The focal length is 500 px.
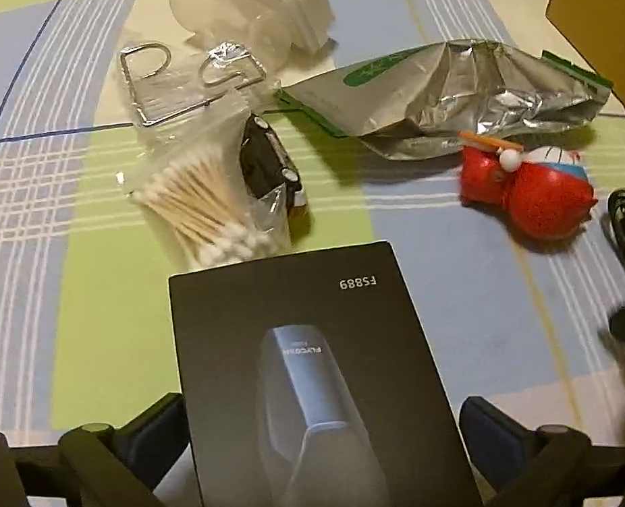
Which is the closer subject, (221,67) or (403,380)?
(403,380)

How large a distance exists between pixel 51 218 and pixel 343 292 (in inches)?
6.42

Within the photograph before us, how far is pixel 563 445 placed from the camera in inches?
3.34

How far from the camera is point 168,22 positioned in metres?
0.325

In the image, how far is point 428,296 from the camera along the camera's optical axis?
21.7 cm

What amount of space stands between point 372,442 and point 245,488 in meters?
0.035

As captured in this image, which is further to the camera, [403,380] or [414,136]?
[414,136]

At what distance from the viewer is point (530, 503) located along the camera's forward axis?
0.066m

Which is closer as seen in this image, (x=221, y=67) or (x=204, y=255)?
(x=204, y=255)

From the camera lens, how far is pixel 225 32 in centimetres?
27.1

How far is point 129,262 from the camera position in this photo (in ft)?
0.717

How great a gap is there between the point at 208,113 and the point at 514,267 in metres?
0.168

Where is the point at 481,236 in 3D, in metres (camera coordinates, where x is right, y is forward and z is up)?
(0.082, 0.237, 0.009)

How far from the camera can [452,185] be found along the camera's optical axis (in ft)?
0.834

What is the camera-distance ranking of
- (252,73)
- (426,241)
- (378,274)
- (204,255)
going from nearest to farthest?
1. (378,274)
2. (204,255)
3. (426,241)
4. (252,73)

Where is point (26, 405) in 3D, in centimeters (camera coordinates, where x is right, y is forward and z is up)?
(-11.8, 17.8, -6.1)

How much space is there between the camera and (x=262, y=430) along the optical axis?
0.128m

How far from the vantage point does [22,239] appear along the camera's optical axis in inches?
8.75

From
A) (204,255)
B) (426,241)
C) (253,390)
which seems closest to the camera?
(253,390)

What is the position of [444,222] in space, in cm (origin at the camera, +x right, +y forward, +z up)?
(6.4, 24.0, 1.6)

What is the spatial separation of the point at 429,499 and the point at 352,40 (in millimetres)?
291

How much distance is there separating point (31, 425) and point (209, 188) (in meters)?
0.125

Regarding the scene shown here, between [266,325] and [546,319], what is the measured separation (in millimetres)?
138
